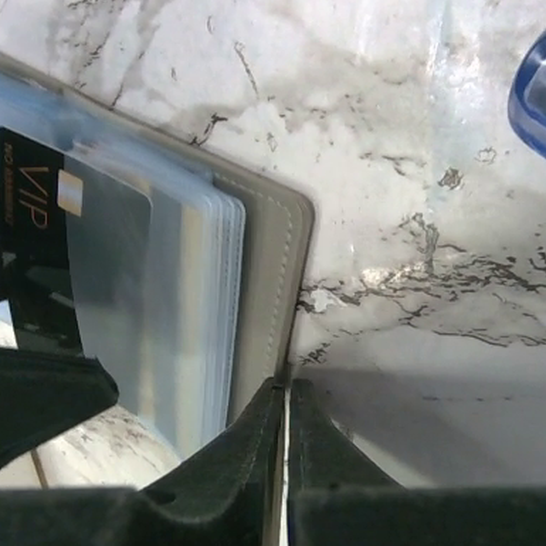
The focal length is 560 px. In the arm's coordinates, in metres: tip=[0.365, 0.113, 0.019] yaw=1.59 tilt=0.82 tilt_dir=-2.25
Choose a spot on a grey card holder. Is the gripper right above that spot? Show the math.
Grey card holder: pixel (277, 212)
Where the gripper would land: (301, 385)
Error right in the image ≈ -0.004 m
Error up in the image ≈ 0.048 m
Image right, in the arm's axes = (cos(yaw), sin(yaw)) = (cos(1.59), sin(1.59)) = (-0.019, 1.000)
Image up, in the arm's axes = (-sin(yaw), cos(yaw)) = (-1.000, -0.019)
Move = error right * image right + error up * image up = -0.004 * (-0.019, 1.000) + 0.048 * (-1.000, -0.019) = (-0.048, -0.005) m
New position = tip + move = (0.365, 0.113) + (-0.048, -0.005) = (0.317, 0.108) m
Distance to move = sqrt((-0.048)^2 + (-0.005)^2) = 0.048 m
Lined up (within 0.02 m)? 0.048 >= 0.02, so no
